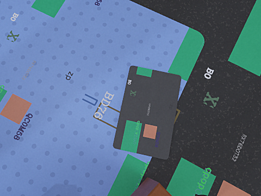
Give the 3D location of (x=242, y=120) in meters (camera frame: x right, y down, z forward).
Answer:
(0.110, 0.022, 0.257)

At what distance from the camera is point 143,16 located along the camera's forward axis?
10.94 inches

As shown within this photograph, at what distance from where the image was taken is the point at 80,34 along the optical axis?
10.56 inches

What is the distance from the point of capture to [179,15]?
0.281 m

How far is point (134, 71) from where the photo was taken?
261 mm

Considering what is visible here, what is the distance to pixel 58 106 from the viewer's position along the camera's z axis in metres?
0.248

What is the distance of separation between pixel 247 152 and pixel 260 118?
0.119 ft

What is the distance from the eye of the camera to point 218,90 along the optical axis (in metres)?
0.263

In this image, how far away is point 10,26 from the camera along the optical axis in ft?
0.871

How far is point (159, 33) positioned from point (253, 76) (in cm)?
10.7

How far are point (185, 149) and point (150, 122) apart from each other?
4.2 cm

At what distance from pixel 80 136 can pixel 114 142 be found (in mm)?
34

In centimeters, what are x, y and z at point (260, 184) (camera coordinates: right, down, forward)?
(12.1, 8.0, 24.3)

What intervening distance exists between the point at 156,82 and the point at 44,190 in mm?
148

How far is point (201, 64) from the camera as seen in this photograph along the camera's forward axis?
269mm

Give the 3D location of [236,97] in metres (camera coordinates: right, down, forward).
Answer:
(0.106, -0.001, 0.263)

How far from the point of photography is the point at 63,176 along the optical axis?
9.16 inches

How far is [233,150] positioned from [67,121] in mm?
162
